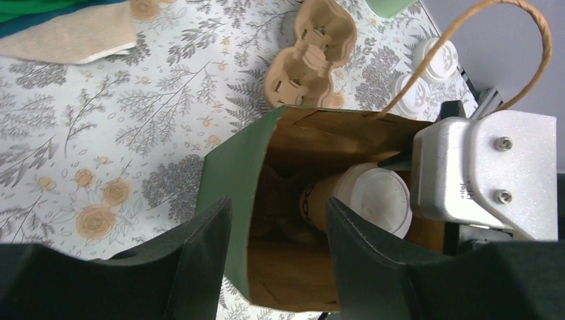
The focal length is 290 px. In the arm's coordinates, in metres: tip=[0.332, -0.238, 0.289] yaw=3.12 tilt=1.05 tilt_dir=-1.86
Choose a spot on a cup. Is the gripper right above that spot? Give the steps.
Cup: pixel (370, 188)
Where the gripper would land: (199, 197)
Error right in the picture: about 0.124 m
Error up in the picture: about 0.010 m
Picture right, in the arm's axes = (cos(yaw), sin(yaw)) = (cos(3.12), sin(3.12)) = (-1.000, 0.022)
Picture up, in the arm's axes = (-sin(yaw), cos(yaw)) = (-0.022, -1.000)
Move = error right * picture right + error up * picture up = 0.124 * (-1.000, 0.022) + 0.010 * (-0.022, -1.000) = (-0.124, -0.007) m
Target = tip + move = (0.332, -0.238) + (-0.124, -0.007) = (0.208, -0.245) m
Distance to move = sqrt((-0.124)^2 + (-0.007)^2) = 0.124 m
Lined up (within 0.02 m)? 0.124 >= 0.02, so no
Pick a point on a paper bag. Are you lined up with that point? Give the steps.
Paper bag: pixel (302, 139)
Where the gripper would land: (199, 197)
Error right in the picture: about 0.058 m
Error up in the picture: about 0.051 m
Picture right, in the arm's axes = (cos(yaw), sin(yaw)) = (cos(3.12), sin(3.12)) = (-1.000, 0.022)
Picture up, in the arm's axes = (-sin(yaw), cos(yaw)) = (-0.022, -1.000)
Move = error right * picture right + error up * picture up = 0.058 * (-1.000, 0.022) + 0.051 * (-0.022, -1.000) = (-0.059, -0.050) m
Target = tip + move = (0.332, -0.238) + (-0.059, -0.050) = (0.273, -0.288) m
Distance to move = sqrt((-0.059)^2 + (-0.050)^2) = 0.077 m
Lined up (within 0.02 m)? 0.077 >= 0.02, so no
